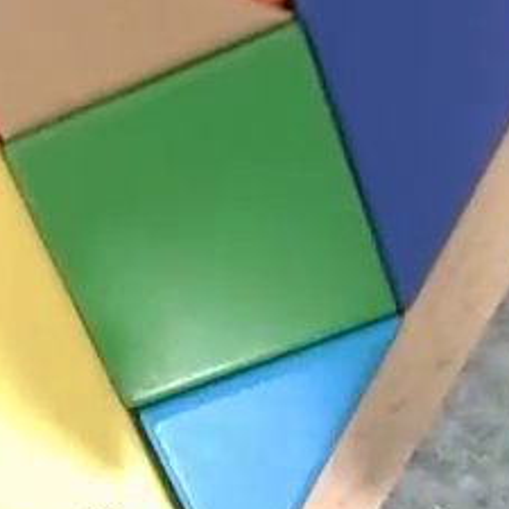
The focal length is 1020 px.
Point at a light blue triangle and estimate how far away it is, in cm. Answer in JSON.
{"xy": [240, 444], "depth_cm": 13.6}
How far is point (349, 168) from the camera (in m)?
0.119
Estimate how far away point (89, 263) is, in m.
0.124
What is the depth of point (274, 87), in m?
0.115
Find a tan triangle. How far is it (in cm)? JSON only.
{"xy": [71, 14], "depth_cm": 11.3}
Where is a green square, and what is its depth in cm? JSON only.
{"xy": [195, 206], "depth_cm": 12.1}
